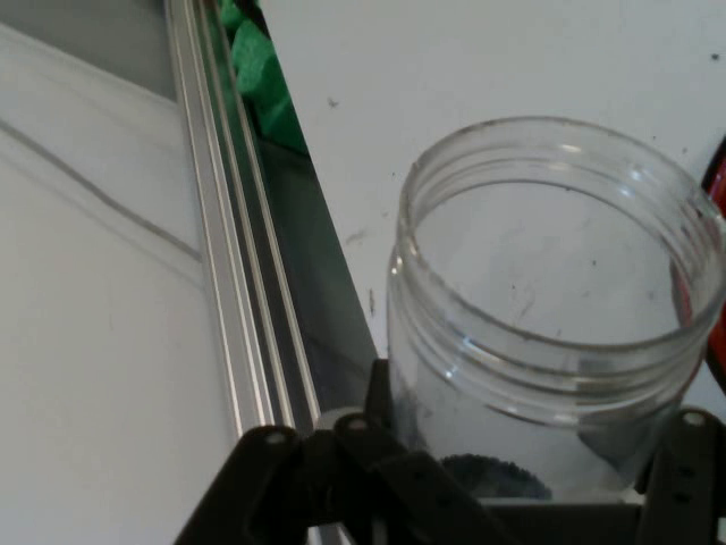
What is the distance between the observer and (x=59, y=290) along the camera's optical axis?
1.909 feet

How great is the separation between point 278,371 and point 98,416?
139 mm

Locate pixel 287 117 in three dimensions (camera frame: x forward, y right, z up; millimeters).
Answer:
(821, -90, 186)

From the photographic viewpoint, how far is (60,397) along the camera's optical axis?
518 mm

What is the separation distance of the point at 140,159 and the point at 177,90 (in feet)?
0.47

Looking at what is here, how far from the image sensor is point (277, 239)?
677 mm

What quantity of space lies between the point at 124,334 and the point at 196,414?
94 mm

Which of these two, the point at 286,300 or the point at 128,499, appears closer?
the point at 128,499

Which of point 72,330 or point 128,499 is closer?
point 128,499

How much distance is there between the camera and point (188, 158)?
0.80 m

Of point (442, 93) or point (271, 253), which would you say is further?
point (271, 253)

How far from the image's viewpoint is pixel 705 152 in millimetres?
300

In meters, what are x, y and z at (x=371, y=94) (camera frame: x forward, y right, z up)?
(0.509, 0.006, 0.132)

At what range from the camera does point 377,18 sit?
0.53 m

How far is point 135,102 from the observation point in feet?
2.69

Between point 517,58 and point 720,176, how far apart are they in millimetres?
197

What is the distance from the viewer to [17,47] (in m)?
0.75

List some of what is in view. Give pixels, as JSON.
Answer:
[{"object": "clear jar", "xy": [556, 307]}]
